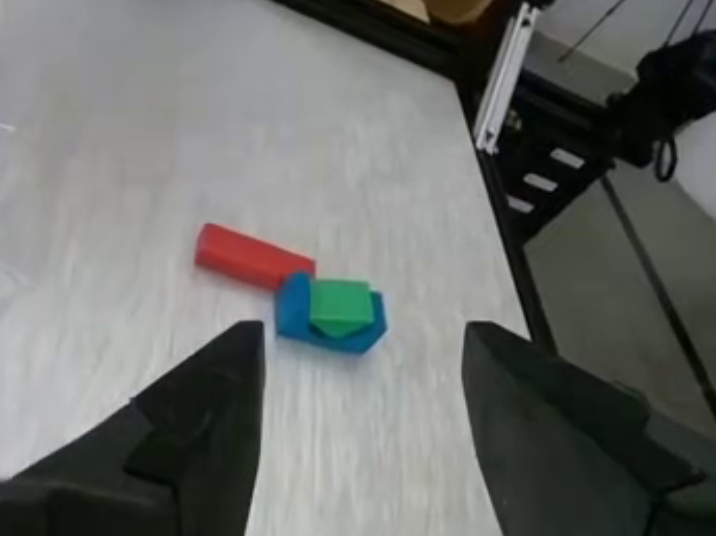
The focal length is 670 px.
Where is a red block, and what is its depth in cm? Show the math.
Location: (232, 253)
Edges: (197, 241), (290, 274)
Apparent size = √((290 - 197)² + (274 - 241)²) = 99 px
Real size ≈ 6.0 cm
Depth = focal length × real size / apparent size = 670 × 6.0 / 99 = 40.6 cm
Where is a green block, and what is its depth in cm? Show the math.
Location: (340, 296)
Edges: (311, 308), (371, 308)
Apparent size = 371 - 311 = 60 px
Real size ≈ 3.5 cm
Depth = focal length × real size / apparent size = 670 × 3.5 / 60 = 39.1 cm
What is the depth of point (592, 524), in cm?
6.5
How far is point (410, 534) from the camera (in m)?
0.35
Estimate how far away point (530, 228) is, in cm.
88.1
